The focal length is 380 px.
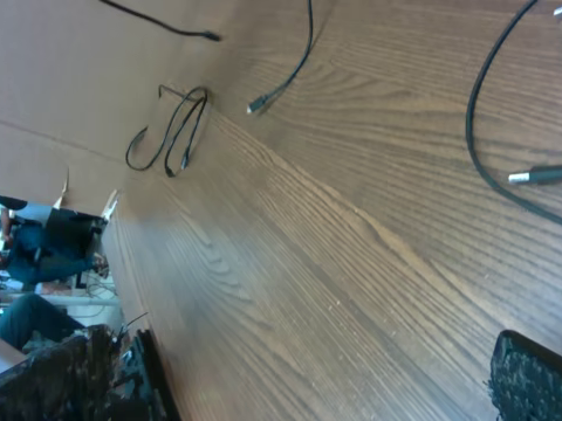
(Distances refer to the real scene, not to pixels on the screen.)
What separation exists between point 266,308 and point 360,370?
0.14 meters

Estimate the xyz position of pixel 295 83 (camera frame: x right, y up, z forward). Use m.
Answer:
(0.020, 0.164, 0.488)

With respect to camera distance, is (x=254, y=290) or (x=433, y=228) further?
(x=254, y=290)

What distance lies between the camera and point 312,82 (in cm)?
46.3

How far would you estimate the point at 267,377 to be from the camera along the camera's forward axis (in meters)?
0.41

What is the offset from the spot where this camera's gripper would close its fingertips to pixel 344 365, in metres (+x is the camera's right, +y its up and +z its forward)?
(0.050, -0.103, 0.239)

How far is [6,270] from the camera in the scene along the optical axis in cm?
287.3

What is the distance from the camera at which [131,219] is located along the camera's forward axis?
0.84 m

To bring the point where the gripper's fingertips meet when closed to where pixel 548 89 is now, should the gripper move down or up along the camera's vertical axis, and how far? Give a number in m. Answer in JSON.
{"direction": "up", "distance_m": 0.121}

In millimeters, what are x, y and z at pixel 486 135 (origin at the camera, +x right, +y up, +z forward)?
(159, 58, 280)

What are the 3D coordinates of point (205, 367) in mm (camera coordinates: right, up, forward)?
(-96, -203, 498)

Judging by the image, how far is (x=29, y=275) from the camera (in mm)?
2911

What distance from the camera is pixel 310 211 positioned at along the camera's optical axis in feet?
1.35

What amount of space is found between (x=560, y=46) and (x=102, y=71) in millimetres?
816

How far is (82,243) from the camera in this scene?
360.3 centimetres

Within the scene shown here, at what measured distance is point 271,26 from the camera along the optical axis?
0.57 meters

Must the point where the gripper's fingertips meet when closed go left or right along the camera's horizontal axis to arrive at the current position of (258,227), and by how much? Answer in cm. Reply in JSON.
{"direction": "left", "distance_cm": 3.4}

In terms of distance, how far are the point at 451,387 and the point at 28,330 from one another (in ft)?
6.76

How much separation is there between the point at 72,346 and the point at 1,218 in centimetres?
391.5

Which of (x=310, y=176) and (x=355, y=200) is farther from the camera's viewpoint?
(x=310, y=176)

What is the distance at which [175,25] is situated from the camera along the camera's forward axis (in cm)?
83.6

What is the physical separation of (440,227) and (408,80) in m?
0.15

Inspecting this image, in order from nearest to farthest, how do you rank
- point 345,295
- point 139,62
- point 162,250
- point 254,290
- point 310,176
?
point 345,295
point 310,176
point 254,290
point 162,250
point 139,62

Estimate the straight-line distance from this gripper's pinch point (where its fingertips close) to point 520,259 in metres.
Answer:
0.21

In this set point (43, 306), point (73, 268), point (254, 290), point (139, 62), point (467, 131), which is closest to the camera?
point (467, 131)

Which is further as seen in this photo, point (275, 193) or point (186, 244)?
point (186, 244)

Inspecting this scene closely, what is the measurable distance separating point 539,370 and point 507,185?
224 mm
